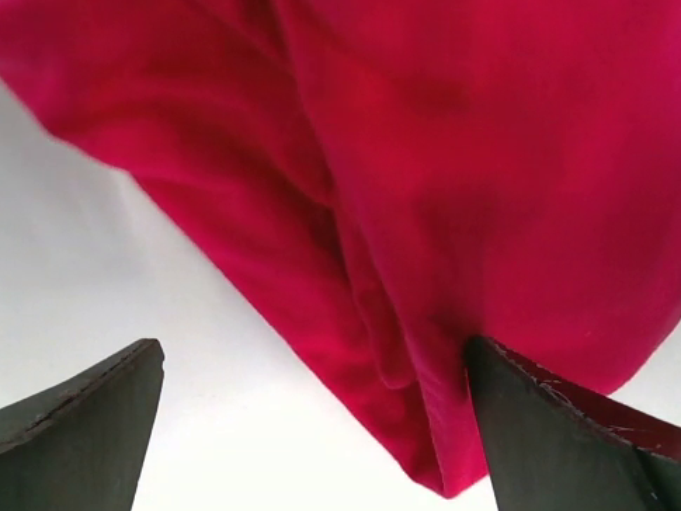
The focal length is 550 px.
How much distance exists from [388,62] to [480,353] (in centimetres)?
7.4

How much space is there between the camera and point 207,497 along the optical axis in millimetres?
205

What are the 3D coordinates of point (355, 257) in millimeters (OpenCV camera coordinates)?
(4, 1, 163)

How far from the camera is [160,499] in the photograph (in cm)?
20.0

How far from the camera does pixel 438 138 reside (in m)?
0.134

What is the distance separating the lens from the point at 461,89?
0.430 ft

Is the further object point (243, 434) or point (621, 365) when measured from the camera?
point (243, 434)

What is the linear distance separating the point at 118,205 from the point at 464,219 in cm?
10.1

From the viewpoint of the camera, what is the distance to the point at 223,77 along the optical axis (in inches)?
5.63

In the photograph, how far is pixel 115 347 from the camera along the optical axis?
17.7cm

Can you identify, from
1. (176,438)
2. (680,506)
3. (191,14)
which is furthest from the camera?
(176,438)

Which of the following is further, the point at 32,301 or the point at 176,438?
the point at 176,438

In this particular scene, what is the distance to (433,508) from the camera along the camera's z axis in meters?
0.237

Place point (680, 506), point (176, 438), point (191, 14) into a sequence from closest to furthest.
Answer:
point (680, 506) → point (191, 14) → point (176, 438)

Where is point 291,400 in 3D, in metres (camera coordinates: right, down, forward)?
(-0.019, 0.054, 0.200)

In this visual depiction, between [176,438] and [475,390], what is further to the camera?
[176,438]

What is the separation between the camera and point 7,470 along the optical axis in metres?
0.072

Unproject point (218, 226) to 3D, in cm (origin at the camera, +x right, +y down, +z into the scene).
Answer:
(-3.7, -0.9, 16.4)

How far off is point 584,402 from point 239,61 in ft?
0.367

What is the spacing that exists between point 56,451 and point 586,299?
13.4cm

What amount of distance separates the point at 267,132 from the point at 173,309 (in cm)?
6.7

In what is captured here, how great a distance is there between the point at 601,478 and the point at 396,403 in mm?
118

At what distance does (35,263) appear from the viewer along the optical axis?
162 millimetres
